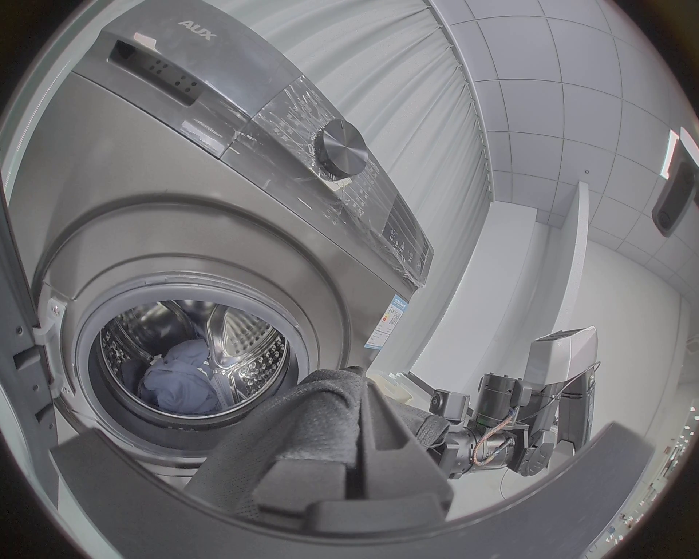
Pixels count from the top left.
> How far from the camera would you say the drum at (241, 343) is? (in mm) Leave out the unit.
488
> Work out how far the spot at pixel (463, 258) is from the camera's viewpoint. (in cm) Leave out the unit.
201.6
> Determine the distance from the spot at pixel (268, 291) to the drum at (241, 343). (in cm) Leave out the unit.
40.9
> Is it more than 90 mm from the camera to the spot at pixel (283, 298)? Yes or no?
Yes
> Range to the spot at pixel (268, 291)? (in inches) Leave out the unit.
7.7
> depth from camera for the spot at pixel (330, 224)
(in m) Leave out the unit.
0.197
